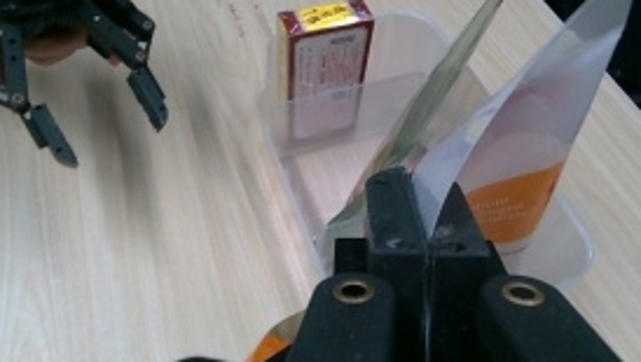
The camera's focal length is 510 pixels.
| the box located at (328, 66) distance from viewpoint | 34.8 centimetres |
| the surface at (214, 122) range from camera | 43.3 centimetres |
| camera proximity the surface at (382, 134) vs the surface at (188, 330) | The surface at (188, 330) |
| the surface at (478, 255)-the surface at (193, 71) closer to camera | The surface at (478, 255) |
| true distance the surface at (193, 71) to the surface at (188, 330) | 23.6 centimetres |
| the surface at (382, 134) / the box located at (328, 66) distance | 10.8 centimetres |
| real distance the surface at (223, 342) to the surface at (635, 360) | 27.9 centimetres |
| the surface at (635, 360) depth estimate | 33.5 centimetres |
